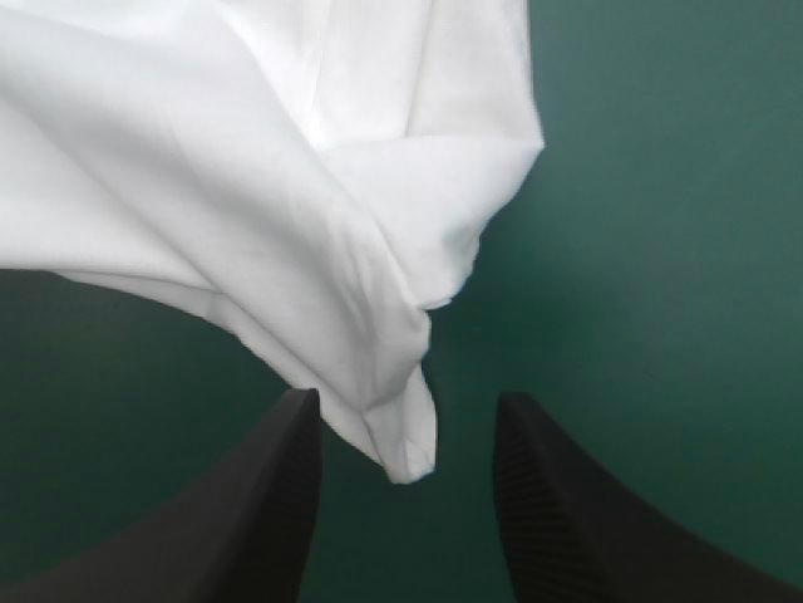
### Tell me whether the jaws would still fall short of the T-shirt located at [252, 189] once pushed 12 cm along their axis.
no

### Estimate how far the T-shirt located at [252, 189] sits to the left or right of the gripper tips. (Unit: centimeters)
4.1 to the left

